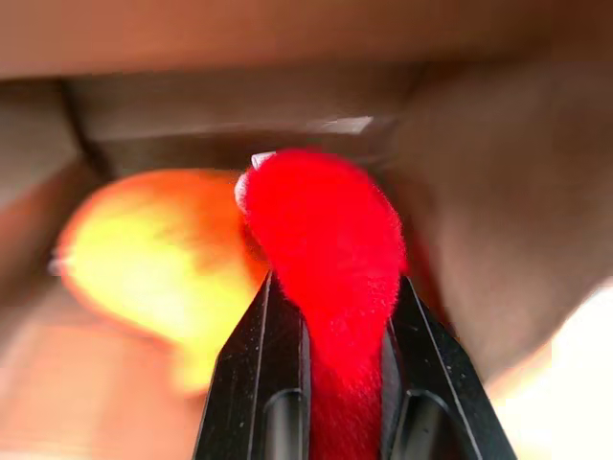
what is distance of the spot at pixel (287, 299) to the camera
Depth: 0.070 m.

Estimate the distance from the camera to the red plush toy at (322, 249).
The camera is 0.071 m from the red plush toy at (322, 249).

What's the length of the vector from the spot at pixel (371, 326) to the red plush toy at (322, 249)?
The distance is about 0.016 m.

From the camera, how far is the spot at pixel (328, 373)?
Roughly 0.065 m from the viewpoint.

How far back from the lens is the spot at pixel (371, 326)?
I'd say 0.066 m.

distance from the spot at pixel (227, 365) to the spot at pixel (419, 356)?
Around 0.032 m.

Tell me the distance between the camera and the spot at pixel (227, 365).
The spot at pixel (227, 365) sits about 0.062 m away.

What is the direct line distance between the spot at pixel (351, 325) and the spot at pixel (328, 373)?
They're about 0.009 m apart.

